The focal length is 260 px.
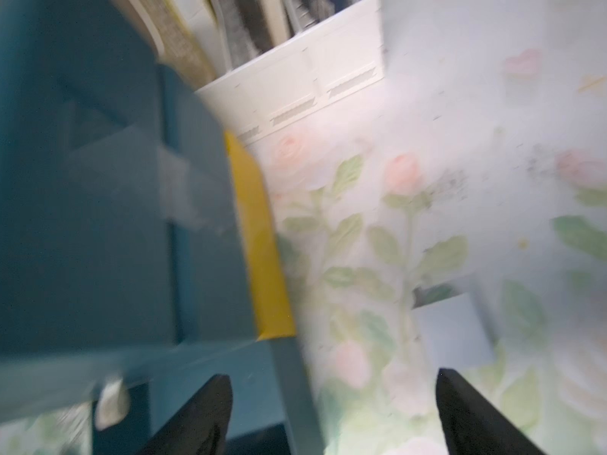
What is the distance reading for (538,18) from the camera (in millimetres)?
277

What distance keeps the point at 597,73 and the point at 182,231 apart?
1.327ft

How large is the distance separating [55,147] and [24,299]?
0.182 feet

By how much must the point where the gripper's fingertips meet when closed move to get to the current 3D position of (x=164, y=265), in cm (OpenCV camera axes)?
(-7.9, -3.5, 4.3)

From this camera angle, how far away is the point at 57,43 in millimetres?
124

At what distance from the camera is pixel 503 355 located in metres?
0.197

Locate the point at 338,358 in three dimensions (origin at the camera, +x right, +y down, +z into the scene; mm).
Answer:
(35, 119, 243)

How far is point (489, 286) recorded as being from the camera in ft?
0.707

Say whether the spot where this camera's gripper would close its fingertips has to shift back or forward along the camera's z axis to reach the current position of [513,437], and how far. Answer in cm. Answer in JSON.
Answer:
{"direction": "back", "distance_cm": 3.6}

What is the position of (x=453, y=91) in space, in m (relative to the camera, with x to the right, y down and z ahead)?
(0.174, -0.147, 0.286)

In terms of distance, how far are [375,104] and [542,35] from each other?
194mm

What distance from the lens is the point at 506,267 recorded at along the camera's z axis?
21.5cm

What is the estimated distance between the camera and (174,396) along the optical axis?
286 mm

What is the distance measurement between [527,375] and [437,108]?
26.1cm

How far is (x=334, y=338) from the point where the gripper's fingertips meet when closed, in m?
0.165

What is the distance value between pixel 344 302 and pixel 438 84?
0.860 ft

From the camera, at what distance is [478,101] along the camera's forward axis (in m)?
0.272

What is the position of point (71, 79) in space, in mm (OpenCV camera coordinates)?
(-101, -61, 124)

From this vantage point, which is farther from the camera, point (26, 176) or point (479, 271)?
point (479, 271)

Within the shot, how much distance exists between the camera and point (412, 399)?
0.211 metres

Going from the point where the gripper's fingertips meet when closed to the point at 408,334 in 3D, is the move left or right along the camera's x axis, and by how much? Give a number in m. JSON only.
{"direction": "right", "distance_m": 0.089}

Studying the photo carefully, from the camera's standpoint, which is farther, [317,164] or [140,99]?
[317,164]

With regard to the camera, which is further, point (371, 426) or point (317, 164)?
point (317, 164)

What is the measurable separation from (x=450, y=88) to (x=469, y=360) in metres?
0.272

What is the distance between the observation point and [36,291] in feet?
0.283

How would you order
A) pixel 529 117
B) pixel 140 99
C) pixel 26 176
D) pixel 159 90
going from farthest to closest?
pixel 529 117, pixel 159 90, pixel 140 99, pixel 26 176

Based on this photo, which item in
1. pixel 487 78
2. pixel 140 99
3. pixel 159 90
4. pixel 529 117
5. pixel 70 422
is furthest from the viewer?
pixel 70 422
